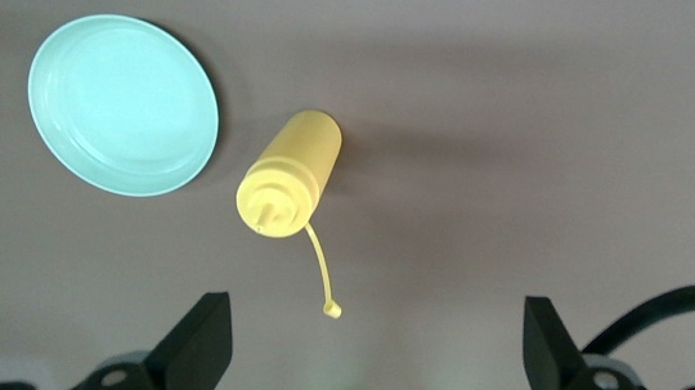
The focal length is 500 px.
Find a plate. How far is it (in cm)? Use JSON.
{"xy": [121, 98], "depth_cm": 53.9}
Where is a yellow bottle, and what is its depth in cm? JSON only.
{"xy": [281, 188], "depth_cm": 38.9}
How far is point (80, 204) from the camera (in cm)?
58.4
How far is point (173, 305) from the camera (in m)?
0.63
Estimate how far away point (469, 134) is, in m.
0.55
